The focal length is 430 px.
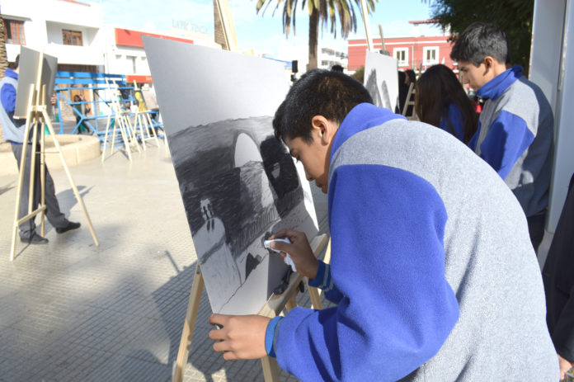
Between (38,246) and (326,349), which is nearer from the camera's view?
(326,349)

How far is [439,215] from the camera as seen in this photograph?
0.74 metres

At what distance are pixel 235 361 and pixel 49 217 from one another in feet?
10.0

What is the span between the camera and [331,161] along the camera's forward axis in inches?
35.0

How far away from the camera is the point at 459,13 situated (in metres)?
9.85

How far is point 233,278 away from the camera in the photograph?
5.00 feet

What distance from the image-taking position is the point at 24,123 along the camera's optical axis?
421 centimetres

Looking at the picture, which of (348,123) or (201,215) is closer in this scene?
(348,123)

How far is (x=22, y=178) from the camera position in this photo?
152 inches

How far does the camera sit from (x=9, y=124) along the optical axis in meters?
4.12

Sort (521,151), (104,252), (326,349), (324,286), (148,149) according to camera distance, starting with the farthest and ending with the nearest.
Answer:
(148,149), (104,252), (521,151), (324,286), (326,349)

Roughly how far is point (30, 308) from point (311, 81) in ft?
9.52

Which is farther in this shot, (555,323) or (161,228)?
(161,228)

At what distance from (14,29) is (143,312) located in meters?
28.9

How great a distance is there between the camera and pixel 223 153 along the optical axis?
1.60m

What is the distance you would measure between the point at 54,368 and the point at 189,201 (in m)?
1.68

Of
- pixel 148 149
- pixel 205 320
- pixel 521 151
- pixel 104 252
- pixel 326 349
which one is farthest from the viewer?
pixel 148 149

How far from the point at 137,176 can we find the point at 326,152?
6753 millimetres

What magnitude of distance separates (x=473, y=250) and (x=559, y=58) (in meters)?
3.88

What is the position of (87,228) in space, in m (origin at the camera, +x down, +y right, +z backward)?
(0.41, -2.17, -4.67)

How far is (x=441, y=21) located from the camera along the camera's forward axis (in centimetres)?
1097

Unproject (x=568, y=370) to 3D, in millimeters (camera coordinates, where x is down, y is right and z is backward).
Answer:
(576, 906, -1379)

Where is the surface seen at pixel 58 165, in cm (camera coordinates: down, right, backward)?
(-48, -425, -800)
